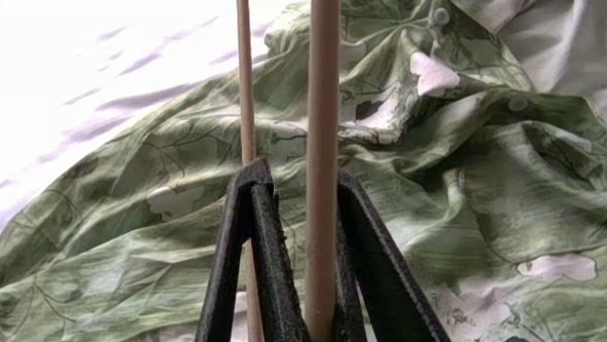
The estimated distance from the surface at x=5, y=110 to the surface at x=296, y=64 is 34 centimetres.
The straight-line distance between the surface at x=195, y=55 and the surface at x=447, y=231 is 34 centimetres.
The surface at x=590, y=156 and the surface at x=414, y=120 are 12 centimetres apart.
